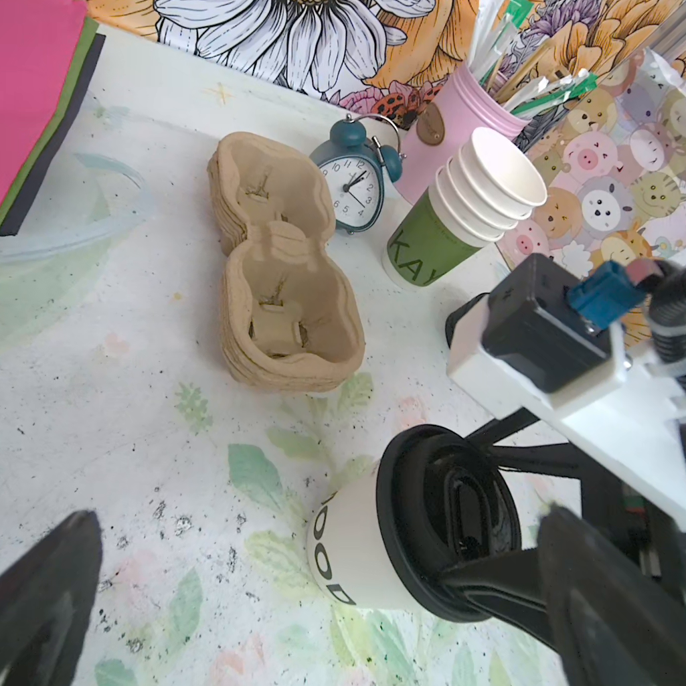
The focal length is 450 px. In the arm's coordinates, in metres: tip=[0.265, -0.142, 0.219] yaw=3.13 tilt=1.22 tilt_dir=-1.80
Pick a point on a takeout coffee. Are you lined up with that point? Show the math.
Takeout coffee: pixel (346, 555)
Where the gripper would land, going straight down: (118, 630)
Error right in the picture: about 0.105 m
Error up in the picture: about 0.030 m
Picture right, in the arm's axes = (cos(yaw), sin(yaw)) = (cos(3.13), sin(3.13)) = (-1.000, 0.012)
Picture up, in the arm's axes = (-sin(yaw), cos(yaw)) = (-0.012, -1.000)
Move = error right * picture right + error up * picture up = 0.105 * (-1.000, 0.012) + 0.030 * (-0.012, -1.000) = (-0.105, -0.029) m
New position = tip + move = (0.265, -0.142) + (-0.105, -0.029) = (0.160, -0.171) m
Length of the move = sqrt((-0.105)^2 + (-0.029)^2) = 0.109 m
Lined up (within 0.02 m)? 0.109 >= 0.02, so no
